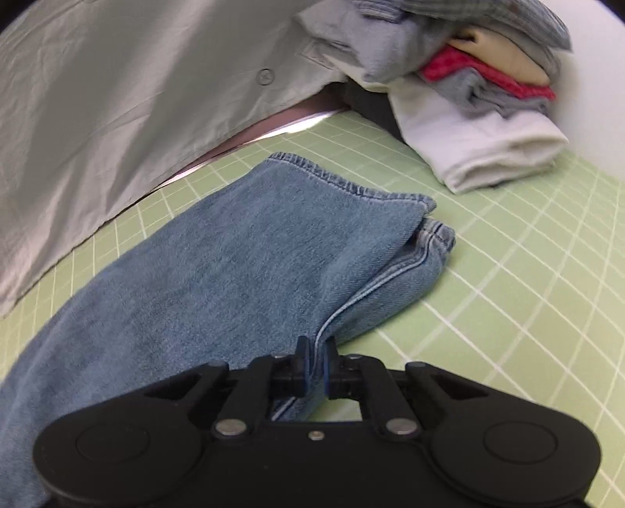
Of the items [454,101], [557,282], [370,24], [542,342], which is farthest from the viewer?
[454,101]

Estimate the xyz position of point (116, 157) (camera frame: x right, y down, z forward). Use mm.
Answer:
(-323, -183, 355)

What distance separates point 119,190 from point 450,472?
0.501 m

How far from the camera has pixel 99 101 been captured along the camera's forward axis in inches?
11.17

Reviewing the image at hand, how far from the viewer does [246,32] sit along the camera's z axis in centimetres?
35.1

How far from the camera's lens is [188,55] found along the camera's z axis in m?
0.325

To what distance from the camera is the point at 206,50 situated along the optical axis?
0.336 metres

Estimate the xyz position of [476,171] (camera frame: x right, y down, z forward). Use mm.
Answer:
(170, -110, 272)

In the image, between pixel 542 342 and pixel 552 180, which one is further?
pixel 552 180

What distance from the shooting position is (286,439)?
0.053 meters

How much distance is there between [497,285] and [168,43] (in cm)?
50.7

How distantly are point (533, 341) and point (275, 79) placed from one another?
0.514 m

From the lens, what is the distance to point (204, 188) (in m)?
0.314

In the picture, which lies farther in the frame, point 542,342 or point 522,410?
point 542,342

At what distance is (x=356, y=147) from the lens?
33.1 cm

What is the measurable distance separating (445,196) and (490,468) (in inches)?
10.07

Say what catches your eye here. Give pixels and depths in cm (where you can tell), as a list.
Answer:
- jeans [253, 254]
- mat [527, 273]: 18.5 cm

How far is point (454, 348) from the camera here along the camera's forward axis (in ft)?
0.518
